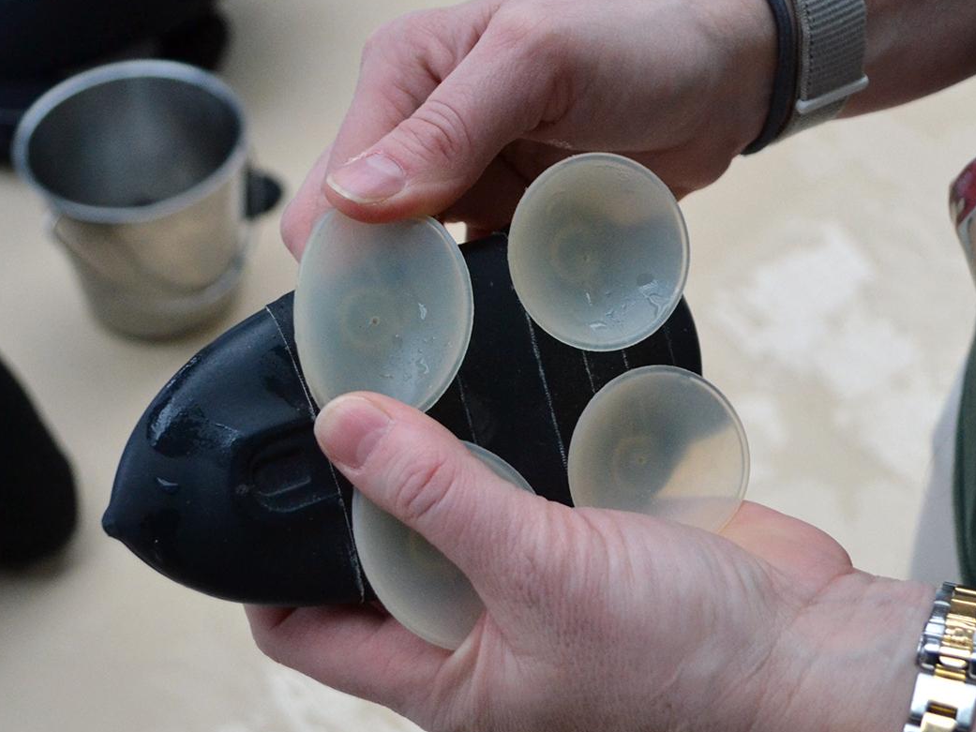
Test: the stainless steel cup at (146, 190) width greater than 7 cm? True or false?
true
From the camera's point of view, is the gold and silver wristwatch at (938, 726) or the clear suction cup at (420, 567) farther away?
Checking the clear suction cup at (420, 567) against the gold and silver wristwatch at (938, 726), the farther from the camera turns out to be the clear suction cup.
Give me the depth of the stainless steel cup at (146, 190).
From the look of it, the stainless steel cup at (146, 190) is 83.0 cm from the camera.
